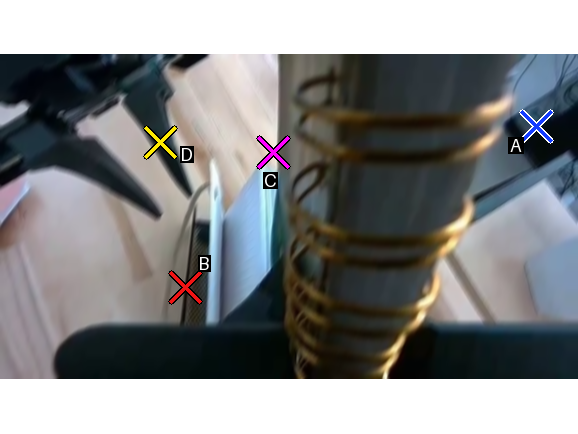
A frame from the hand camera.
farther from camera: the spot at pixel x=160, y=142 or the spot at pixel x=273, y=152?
the spot at pixel x=273, y=152
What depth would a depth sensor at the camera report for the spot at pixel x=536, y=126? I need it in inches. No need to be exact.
80 inches
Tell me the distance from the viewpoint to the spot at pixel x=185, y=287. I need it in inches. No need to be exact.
12 inches
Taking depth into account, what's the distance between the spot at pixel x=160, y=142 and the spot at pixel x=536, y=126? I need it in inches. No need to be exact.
104 inches
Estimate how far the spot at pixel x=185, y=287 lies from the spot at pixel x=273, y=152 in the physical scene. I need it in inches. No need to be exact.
8 inches
